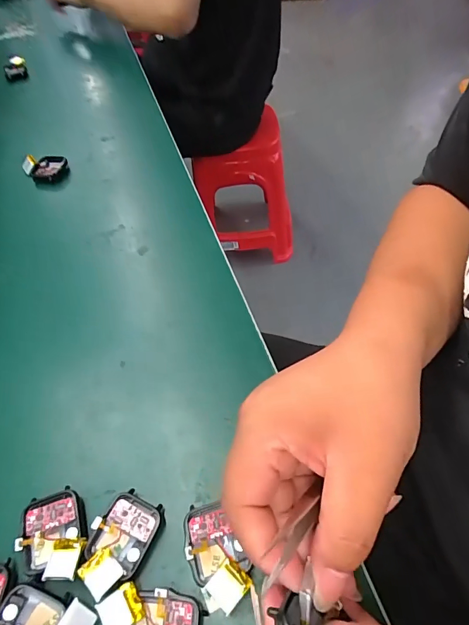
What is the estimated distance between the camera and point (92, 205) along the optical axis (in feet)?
1.497

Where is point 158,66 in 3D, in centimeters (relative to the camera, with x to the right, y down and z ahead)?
(-18.4, -59.8, 94.0)

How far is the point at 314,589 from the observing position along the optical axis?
164 mm

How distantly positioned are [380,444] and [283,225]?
46.77 inches

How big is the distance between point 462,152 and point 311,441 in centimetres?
22.9

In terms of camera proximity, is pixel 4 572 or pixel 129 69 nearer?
pixel 4 572

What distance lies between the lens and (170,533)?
0.252 meters

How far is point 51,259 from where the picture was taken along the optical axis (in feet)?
1.349

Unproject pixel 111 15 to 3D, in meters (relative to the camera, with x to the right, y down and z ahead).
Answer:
(-0.252, -0.611, 0.796)

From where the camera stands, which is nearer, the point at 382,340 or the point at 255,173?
the point at 382,340

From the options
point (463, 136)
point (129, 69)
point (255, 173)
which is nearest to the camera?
point (463, 136)

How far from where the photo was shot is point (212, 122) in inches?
39.46

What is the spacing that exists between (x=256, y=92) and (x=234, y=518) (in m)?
1.129

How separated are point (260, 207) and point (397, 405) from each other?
1.525 meters

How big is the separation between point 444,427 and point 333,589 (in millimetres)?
138

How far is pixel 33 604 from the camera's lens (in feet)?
0.743

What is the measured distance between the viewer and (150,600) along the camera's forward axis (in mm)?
223

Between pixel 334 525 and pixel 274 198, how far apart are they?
3.767 ft

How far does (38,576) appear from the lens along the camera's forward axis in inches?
9.13

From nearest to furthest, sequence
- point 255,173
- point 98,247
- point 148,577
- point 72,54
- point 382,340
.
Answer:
point 382,340 → point 148,577 → point 98,247 → point 72,54 → point 255,173

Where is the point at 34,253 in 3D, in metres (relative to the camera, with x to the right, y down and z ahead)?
(-0.215, -0.064, 0.417)

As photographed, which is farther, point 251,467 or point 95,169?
point 95,169

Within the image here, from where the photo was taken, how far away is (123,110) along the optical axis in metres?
0.596
